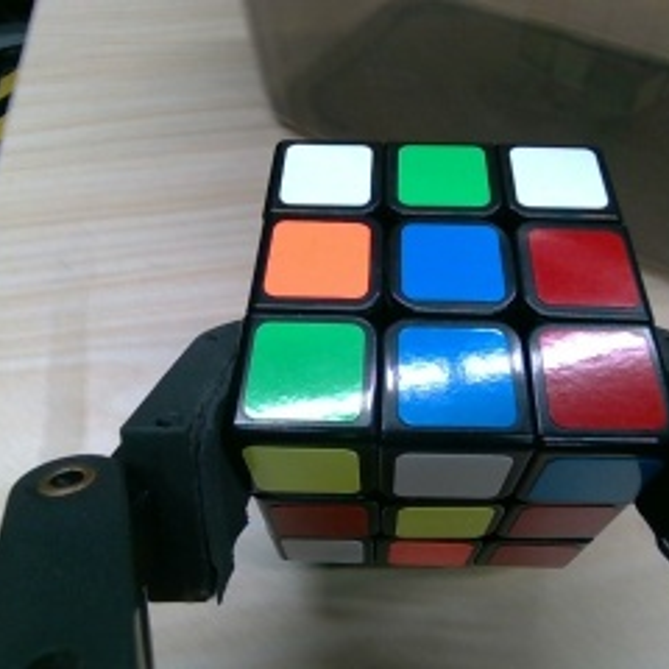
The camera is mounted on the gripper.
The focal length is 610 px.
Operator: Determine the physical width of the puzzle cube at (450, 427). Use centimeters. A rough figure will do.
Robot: Looks like 5 centimeters.
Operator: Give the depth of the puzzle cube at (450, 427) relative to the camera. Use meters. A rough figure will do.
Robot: I'd say 0.07 meters.
